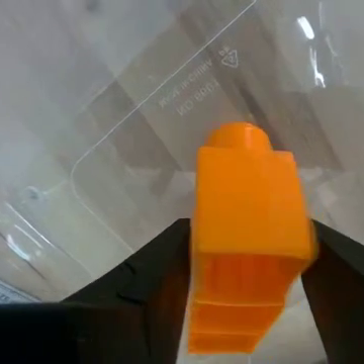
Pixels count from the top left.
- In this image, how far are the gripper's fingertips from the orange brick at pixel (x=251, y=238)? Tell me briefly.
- 2.5 cm, roughly.
